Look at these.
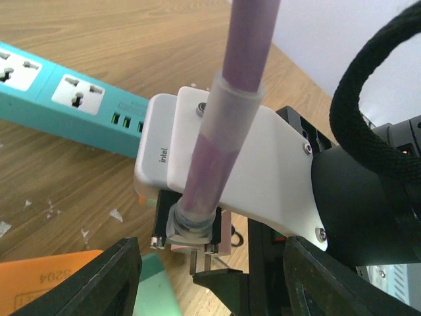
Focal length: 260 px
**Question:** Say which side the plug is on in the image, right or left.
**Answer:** left

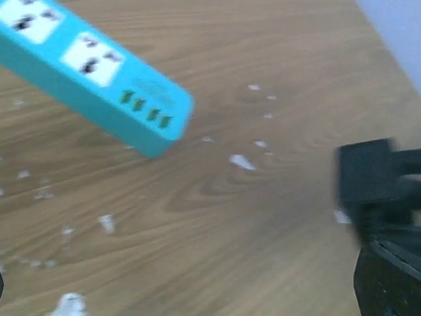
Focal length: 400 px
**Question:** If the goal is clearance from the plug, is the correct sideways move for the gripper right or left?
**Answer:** right

